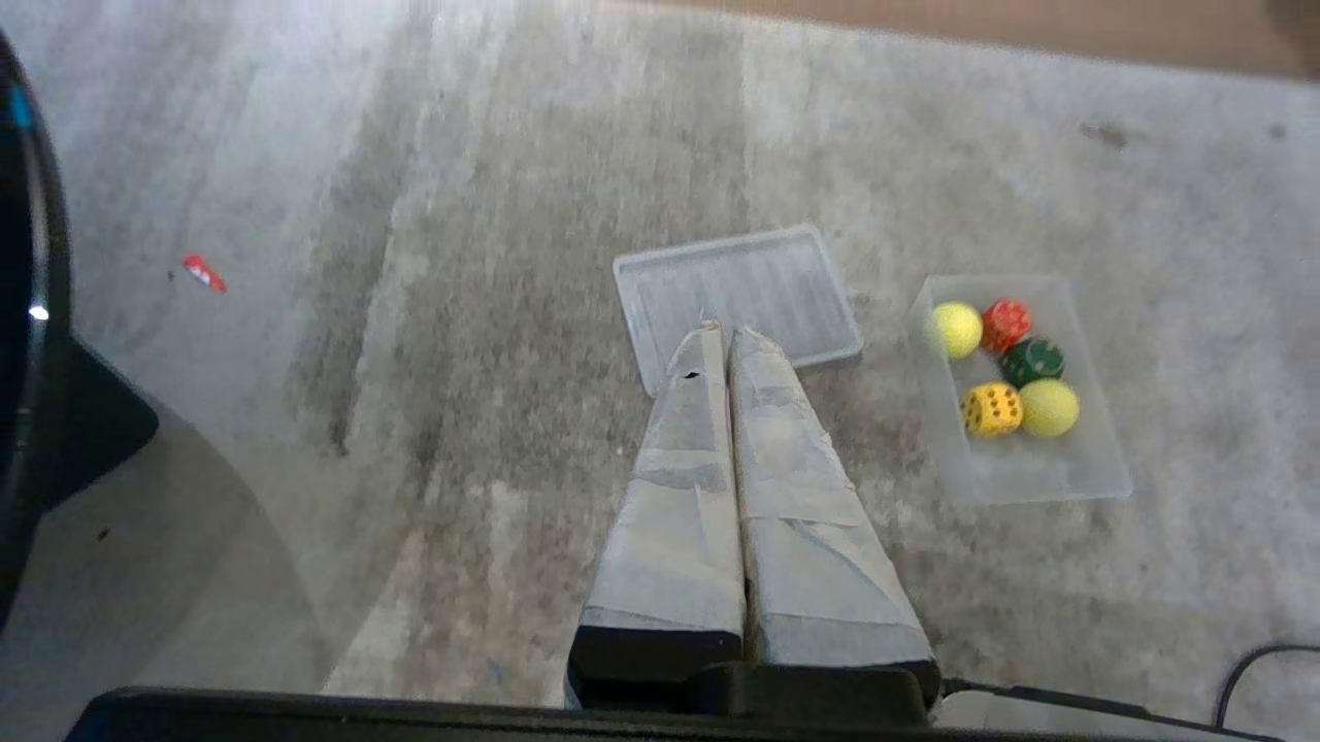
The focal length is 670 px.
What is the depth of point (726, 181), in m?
0.882
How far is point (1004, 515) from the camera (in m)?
0.750
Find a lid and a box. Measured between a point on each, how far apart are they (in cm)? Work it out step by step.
Lid: at (737, 295), depth ≈ 81.9 cm
Box: at (1074, 479), depth ≈ 77.0 cm
Difference across the image ≈ 44.4 cm
Depth difference = 81.9 - 77.0 = 4.9 cm
Distance = √(difference across the image² + depth difference²) = √(44.4² + 4.9²) = 44.7 cm
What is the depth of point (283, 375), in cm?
73.5
